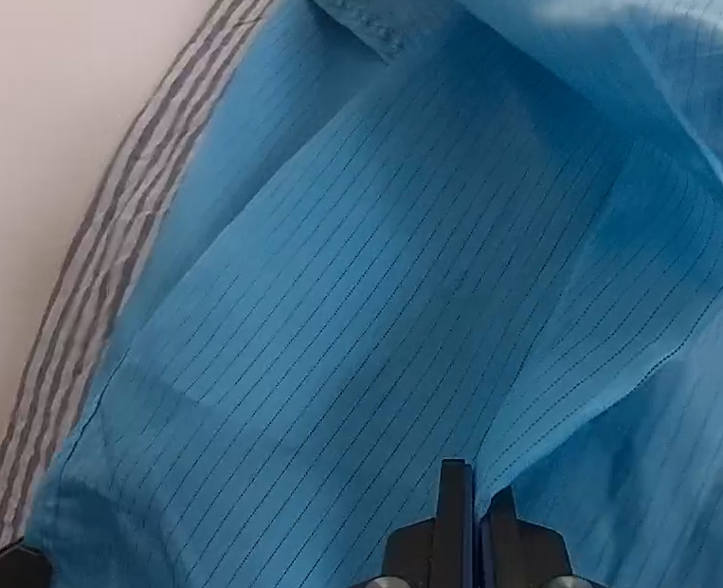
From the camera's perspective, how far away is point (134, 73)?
428mm

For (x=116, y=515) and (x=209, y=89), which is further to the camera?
(x=209, y=89)

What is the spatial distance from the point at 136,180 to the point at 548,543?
0.363m

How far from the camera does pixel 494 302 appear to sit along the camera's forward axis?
16.6 centimetres

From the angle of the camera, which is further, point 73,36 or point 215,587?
point 73,36

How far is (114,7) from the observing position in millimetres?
396

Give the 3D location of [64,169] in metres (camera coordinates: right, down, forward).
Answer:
(-0.229, -0.096, 0.410)

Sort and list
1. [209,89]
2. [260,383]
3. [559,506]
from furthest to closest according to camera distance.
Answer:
[209,89], [260,383], [559,506]

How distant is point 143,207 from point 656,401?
1.041ft

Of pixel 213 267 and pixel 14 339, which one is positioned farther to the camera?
pixel 14 339

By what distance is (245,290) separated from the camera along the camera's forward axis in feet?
0.628

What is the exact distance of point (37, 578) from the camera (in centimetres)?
18.6

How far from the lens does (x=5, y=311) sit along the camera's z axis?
1.308 ft

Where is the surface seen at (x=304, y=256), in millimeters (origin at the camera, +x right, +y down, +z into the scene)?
(-18, -12, 189)

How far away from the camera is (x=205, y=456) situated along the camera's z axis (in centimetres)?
17.6

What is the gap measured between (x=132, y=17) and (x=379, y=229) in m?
0.355

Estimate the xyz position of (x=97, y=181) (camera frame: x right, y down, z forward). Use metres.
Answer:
(-0.211, -0.089, 0.434)

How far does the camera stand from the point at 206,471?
17.4 centimetres

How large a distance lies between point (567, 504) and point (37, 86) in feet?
1.413

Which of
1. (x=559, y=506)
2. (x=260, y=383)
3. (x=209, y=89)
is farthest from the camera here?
(x=209, y=89)

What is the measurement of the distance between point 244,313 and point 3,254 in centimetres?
30.8

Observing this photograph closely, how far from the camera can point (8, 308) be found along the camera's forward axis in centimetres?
40.0

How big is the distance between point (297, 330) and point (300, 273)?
1.8 cm
